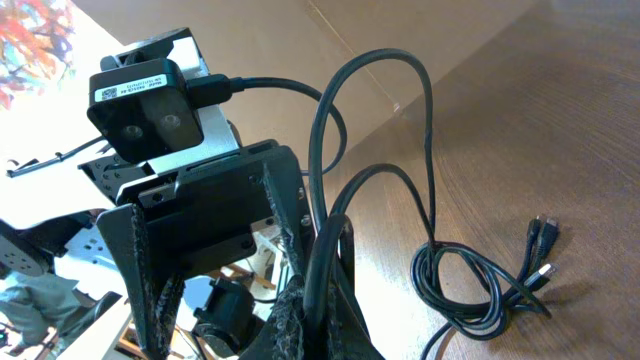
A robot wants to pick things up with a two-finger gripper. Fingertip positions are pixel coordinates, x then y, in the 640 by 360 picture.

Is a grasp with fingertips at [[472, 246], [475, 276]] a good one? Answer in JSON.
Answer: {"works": true}

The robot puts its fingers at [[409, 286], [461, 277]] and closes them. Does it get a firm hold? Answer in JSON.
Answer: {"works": true}

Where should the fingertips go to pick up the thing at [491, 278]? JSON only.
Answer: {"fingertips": [[418, 306], [457, 279]]}

